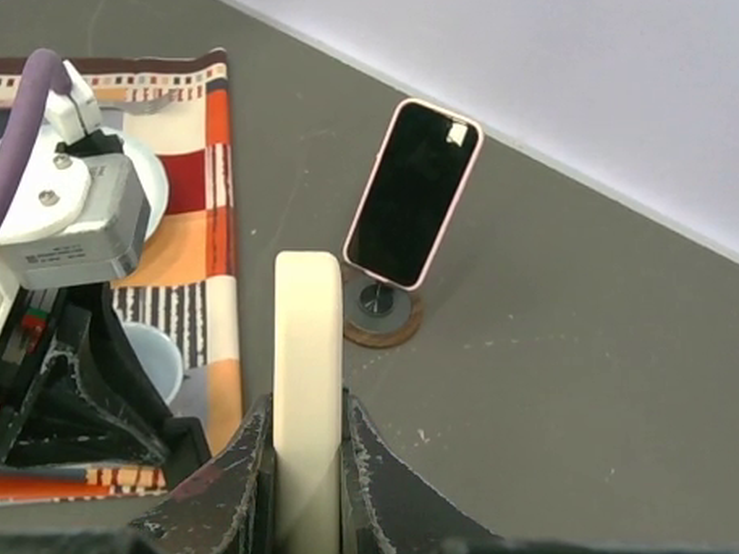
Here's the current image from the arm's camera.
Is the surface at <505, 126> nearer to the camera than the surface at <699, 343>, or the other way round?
surface at <699, 343>
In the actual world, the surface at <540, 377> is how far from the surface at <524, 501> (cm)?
12.5
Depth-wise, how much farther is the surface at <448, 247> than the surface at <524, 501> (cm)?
15.4
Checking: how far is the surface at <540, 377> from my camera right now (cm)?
61.0
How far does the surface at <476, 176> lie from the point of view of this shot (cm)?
75.9
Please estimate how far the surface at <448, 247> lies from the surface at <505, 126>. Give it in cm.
22.2
